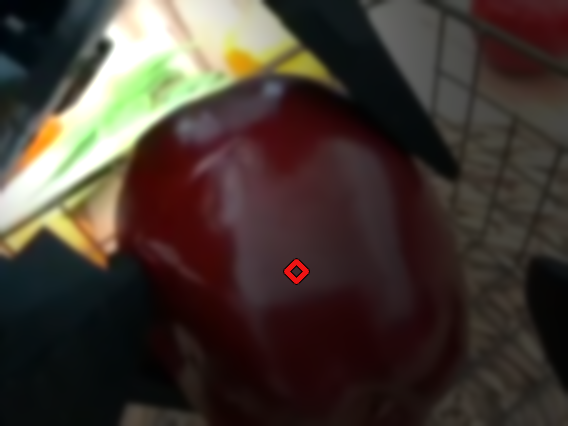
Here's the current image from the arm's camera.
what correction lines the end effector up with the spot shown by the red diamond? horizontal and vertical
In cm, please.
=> left: 1.1 and up: 0.8
